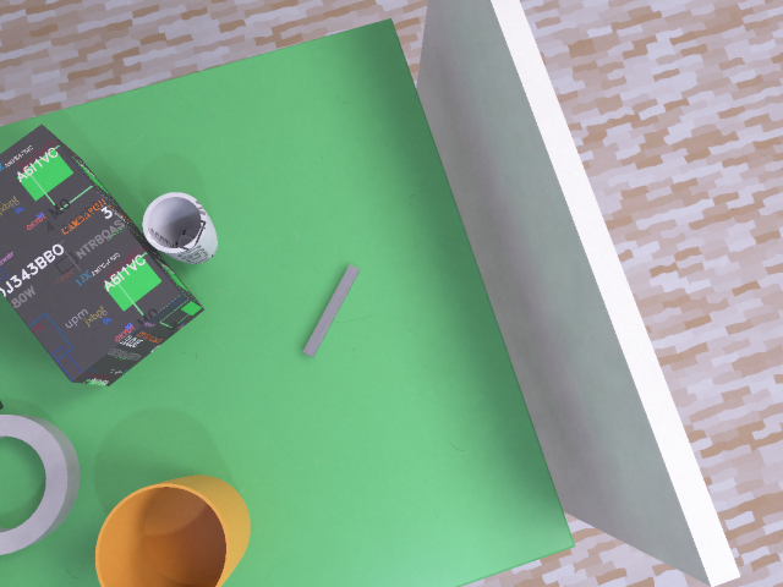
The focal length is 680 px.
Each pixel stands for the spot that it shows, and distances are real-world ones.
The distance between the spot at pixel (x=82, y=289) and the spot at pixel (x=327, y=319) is 0.197 m.
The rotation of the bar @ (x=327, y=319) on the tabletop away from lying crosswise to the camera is 63°.
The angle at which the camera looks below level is 80°.
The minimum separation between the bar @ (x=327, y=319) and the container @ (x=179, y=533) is 0.126 m.
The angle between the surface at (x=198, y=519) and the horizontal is 0°.
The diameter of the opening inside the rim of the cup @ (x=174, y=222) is 0.042 m.
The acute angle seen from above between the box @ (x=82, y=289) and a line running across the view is 50°.
